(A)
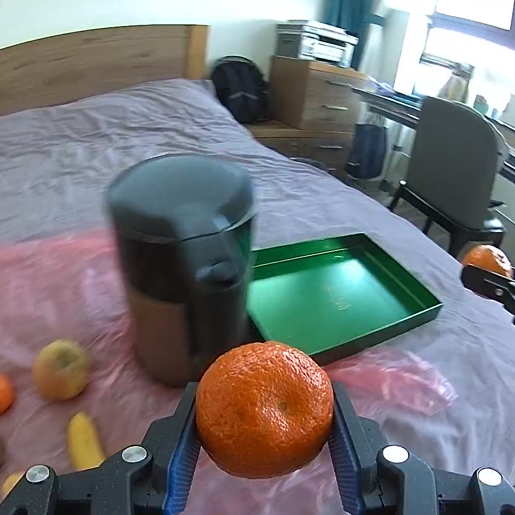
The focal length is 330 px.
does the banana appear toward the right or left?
left

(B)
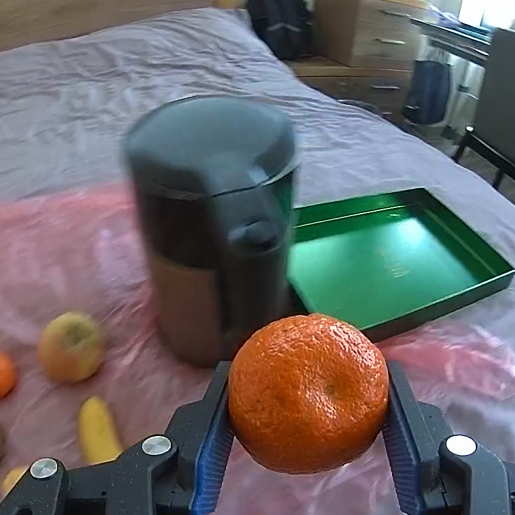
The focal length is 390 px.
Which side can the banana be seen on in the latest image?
left

